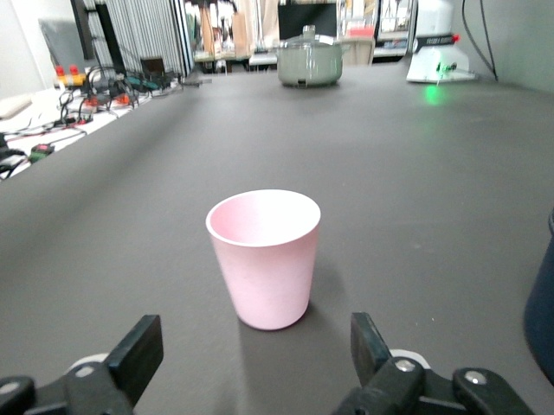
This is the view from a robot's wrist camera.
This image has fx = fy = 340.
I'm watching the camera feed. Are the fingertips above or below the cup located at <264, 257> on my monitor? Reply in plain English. In the camera image, the fingertips are below the cup located at <264, 257>.
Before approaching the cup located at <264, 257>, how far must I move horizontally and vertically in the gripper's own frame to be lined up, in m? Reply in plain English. Aligning the claw with the cup located at <264, 257> in the gripper's frame takes 0.001 m right and 0.032 m up.
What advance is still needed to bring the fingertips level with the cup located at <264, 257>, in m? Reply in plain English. For the fingertips to be even with the cup located at <264, 257>, the arm must advance 0.036 m.
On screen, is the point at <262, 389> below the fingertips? Yes.
